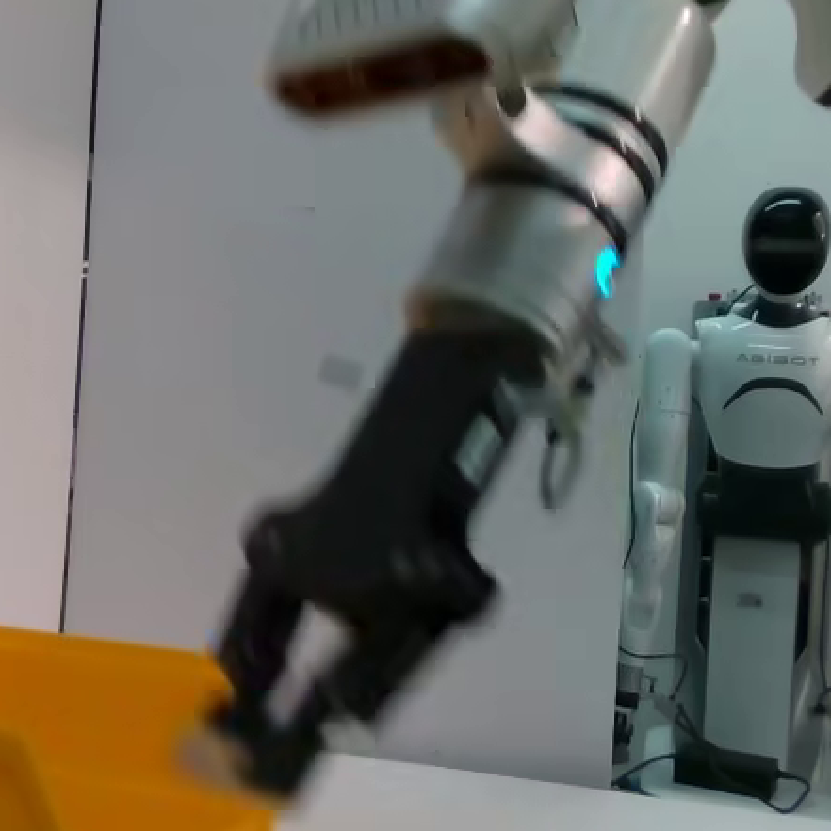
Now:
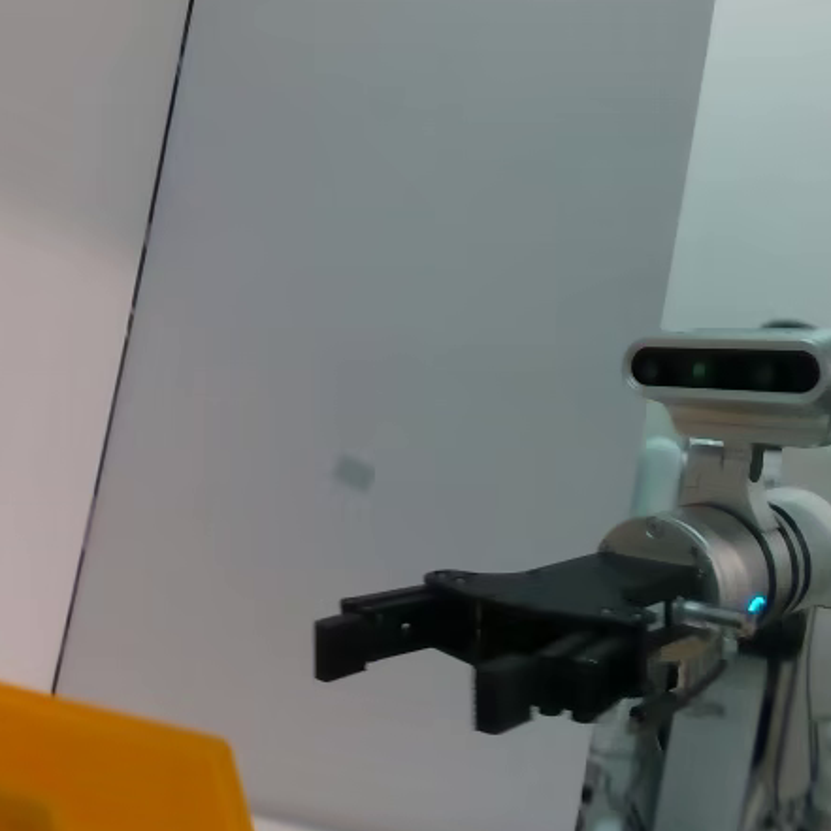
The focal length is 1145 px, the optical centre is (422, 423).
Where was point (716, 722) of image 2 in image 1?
[754, 612]
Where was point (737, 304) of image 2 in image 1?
[736, 188]
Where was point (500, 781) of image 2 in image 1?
[532, 677]
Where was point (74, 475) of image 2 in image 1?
[51, 411]
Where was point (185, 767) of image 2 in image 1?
[185, 686]
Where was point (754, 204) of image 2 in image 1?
[743, 82]
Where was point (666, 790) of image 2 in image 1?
[711, 686]
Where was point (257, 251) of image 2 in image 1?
[214, 153]
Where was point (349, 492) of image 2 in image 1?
[342, 397]
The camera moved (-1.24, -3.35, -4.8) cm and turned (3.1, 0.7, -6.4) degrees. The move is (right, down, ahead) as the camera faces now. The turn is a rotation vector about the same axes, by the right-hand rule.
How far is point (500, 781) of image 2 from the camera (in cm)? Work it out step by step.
In image 1: (532, 677)
Lens distortion: small
Without the rotation = (532, 677) rotated by (-3.1, -0.7, 6.4) degrees = (487, 753)
Parallax in y = 753 - 781 = -28 px
Pixels from centre = 753 - 423 = 330 px
Depth = (focal length × move down - pixels from centre × move ahead) / parallax = (1145 × (-3.35) - 330 × (-4.8)) / (-28) = (-3835.75 - (-1584)) / (-28) = -2251.75 / (-28) = 80.4 cm
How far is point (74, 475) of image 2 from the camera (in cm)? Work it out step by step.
In image 1: (51, 411)
Lens distortion: small
Without the rotation = (51, 411) rotated by (-3.1, -0.7, 6.4) degrees = (36, 431)
Parallax in y = 431 - 475 = -44 px
Pixels from centre = 431 - 423 = 8 px
Depth = (focal length × move down - pixels from centre × move ahead) / parallax = (1145 × (-3.35) - 8 × (-4.8)) / (-44) = (-3835.75 - (-38.4)) / (-44) = -3797.35 / (-44) = 86.3 cm
